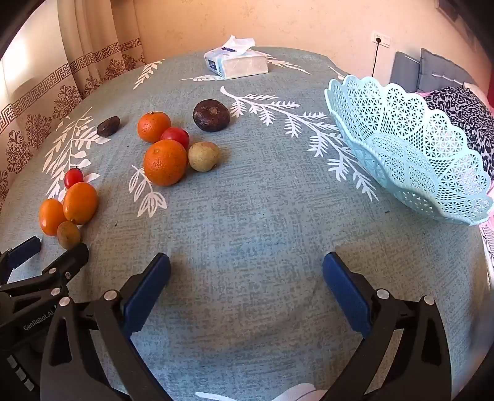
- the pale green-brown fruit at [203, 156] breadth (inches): 1.1
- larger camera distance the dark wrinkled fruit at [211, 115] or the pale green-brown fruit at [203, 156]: dark wrinkled fruit
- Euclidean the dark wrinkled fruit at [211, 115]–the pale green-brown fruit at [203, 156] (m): 0.067
